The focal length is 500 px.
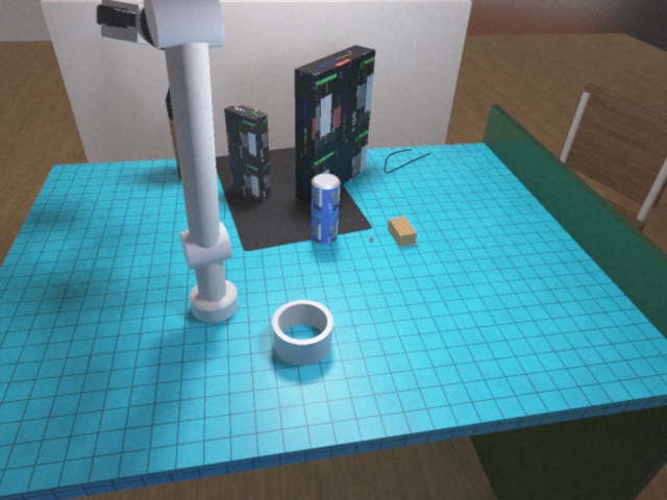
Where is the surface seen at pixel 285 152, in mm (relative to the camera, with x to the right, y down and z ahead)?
(-126, -253, 1288)

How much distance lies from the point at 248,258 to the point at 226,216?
15.5cm

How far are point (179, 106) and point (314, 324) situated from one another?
1.332 feet

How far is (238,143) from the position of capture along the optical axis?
103.7 centimetres

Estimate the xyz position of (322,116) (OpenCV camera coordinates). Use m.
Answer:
(-0.022, -0.267, 0.988)

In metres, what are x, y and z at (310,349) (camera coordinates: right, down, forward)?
(-0.035, 0.147, 0.731)

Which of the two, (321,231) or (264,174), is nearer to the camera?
(321,231)

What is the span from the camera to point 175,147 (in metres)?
1.11

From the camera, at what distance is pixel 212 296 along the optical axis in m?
0.79

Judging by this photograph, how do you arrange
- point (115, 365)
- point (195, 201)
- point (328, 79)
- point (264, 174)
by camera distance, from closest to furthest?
1. point (195, 201)
2. point (115, 365)
3. point (328, 79)
4. point (264, 174)

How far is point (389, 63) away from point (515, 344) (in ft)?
3.27

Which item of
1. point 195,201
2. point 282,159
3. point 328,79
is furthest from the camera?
point 282,159

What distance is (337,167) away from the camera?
1115 millimetres

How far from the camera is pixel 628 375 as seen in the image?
760mm

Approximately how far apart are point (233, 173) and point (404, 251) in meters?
0.42

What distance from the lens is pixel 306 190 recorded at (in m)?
1.09

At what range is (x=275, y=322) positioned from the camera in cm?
75.4

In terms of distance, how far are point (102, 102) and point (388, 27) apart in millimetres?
839

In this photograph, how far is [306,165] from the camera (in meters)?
1.05

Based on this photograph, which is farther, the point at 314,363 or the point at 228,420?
the point at 314,363

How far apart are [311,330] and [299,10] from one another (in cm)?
95.4

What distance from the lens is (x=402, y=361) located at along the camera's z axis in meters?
0.76
